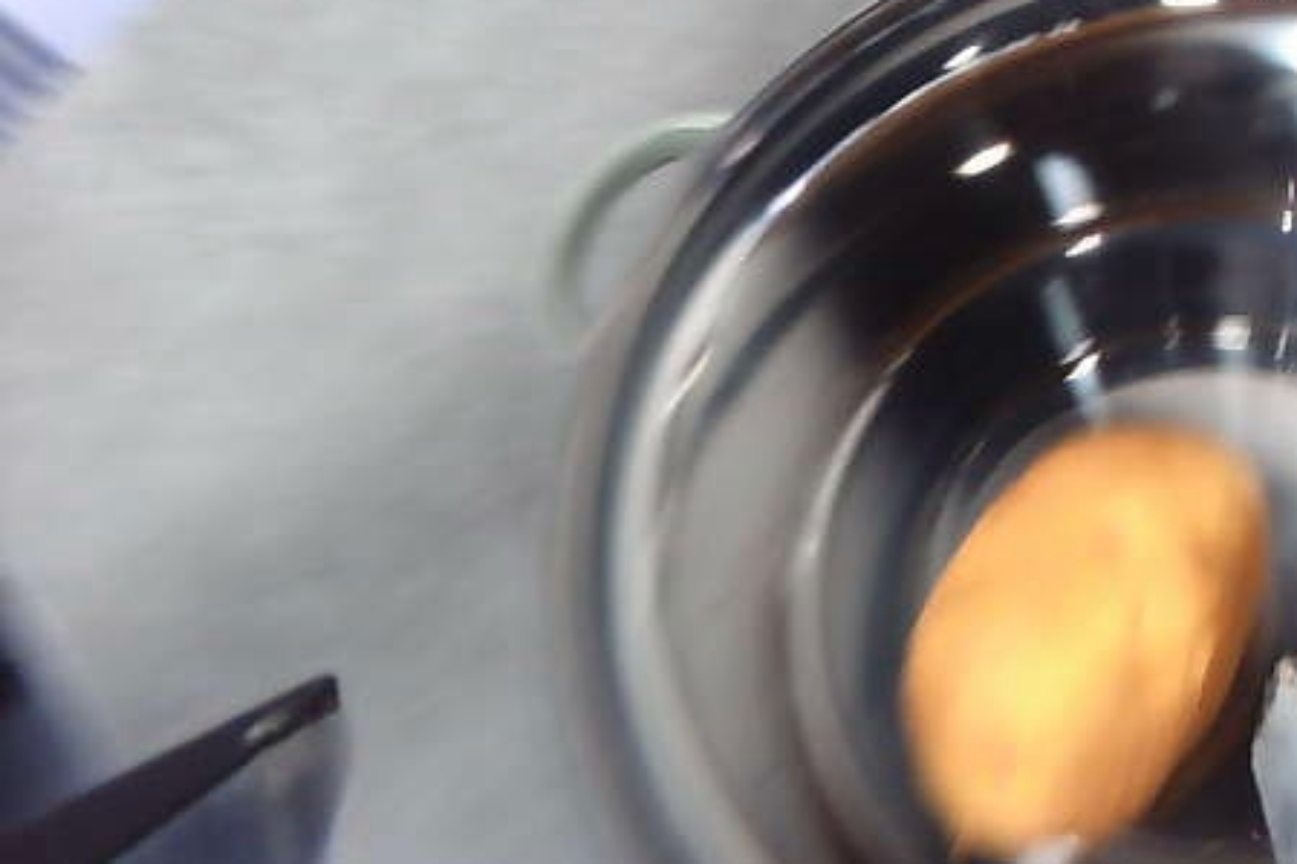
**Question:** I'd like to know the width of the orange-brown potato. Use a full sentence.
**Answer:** To fit around the orange-brown potato, the fingers should spread 6.1 centimeters.

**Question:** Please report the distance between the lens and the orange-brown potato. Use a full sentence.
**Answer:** Relative to the camera, the orange-brown potato sits at a depth of 24.9 centimeters.

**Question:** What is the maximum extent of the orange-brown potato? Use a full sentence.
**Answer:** The estimate for the length of the orange-brown potato is 9.7 centimeters.

